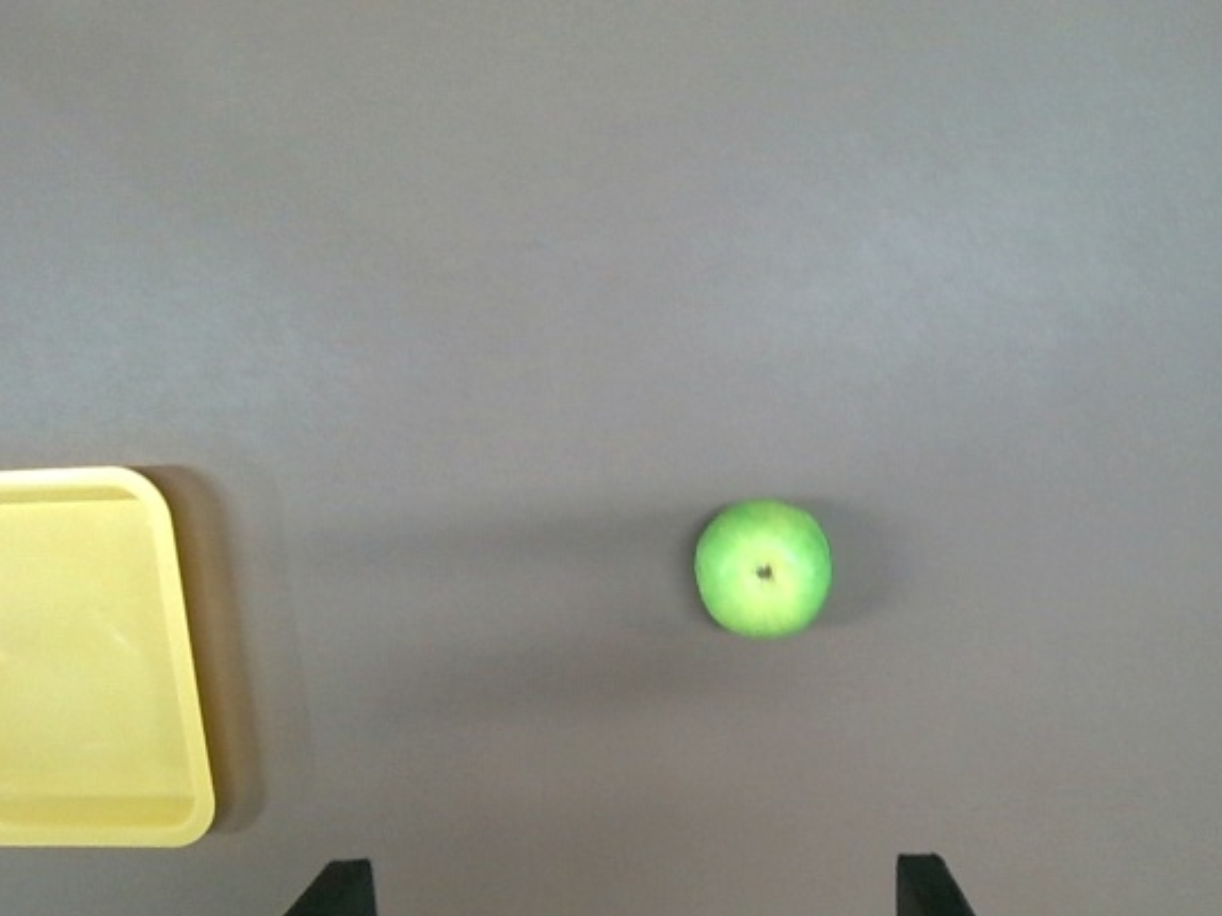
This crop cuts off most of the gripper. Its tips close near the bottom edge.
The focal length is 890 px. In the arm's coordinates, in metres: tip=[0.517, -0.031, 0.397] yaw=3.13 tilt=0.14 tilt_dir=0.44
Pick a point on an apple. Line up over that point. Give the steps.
Apple: at (764, 553)
Going straight down, the gripper lands at: (745, 554)
Error right in the image ≈ 0.010 m
Error up in the image ≈ 0.001 m
Image right, in the arm's axes = (cos(yaw), sin(yaw)) = (cos(3.13), sin(3.13)) = (-1.000, 0.012)
Image up, in the arm's axes = (-sin(yaw), cos(yaw)) = (-0.012, -1.000)
Move = error right * image right + error up * image up = 0.010 * (-1.000, 0.012) + 0.001 * (-0.012, -1.000) = (-0.010, -0.001) m
Target = tip + move = (0.517, -0.031) + (-0.010, -0.001) = (0.507, -0.032) m
Distance to move = sqrt((-0.010)^2 + (-0.001)^2) = 0.010 m
Lined up before the move (within 0.02 m)? 0.010 < 0.02, so yes
